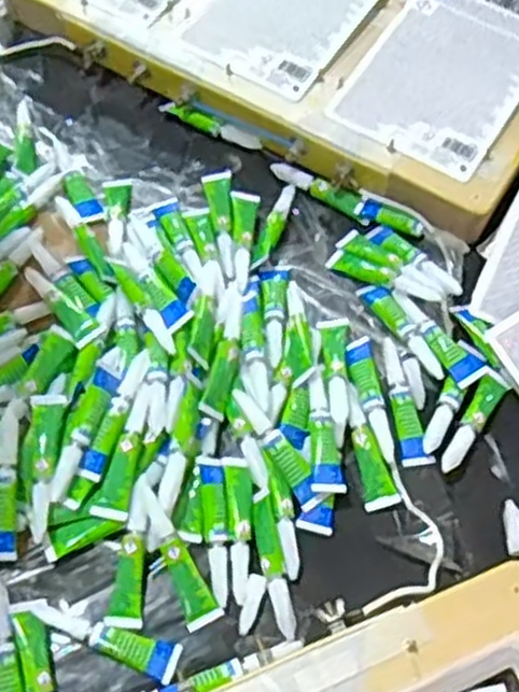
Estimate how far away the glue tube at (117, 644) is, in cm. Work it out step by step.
Edge pixels: (34, 614), (179, 660)
Real span ≈ 8.2 cm
Span in pixels = sqrt((179 - 34)^2 + (660 - 614)^2) = 152 px
Focal length ≈ 840 px
Distance = focal length * real span / span in pixels = 840 * 8.2 / 152 = 45.3 cm
